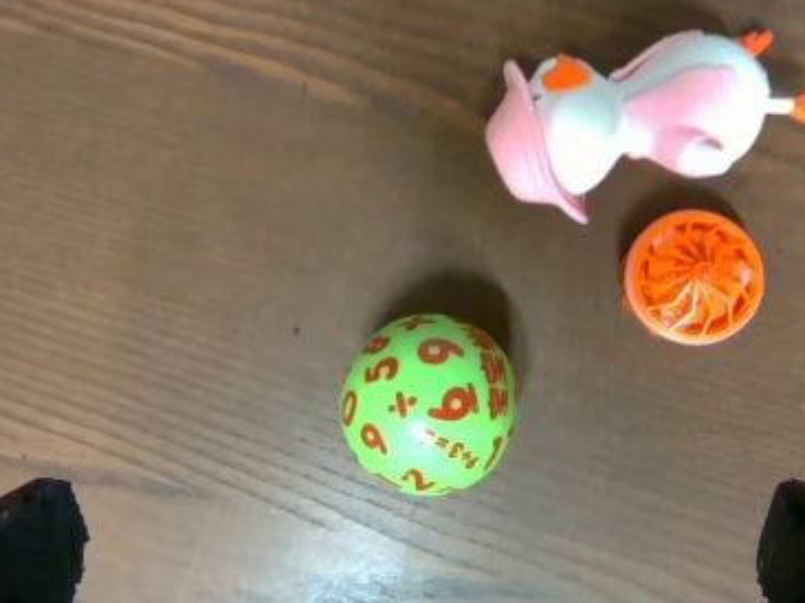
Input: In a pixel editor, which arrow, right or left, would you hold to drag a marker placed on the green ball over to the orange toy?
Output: right
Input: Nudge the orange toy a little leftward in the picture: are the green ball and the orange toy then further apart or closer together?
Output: closer together
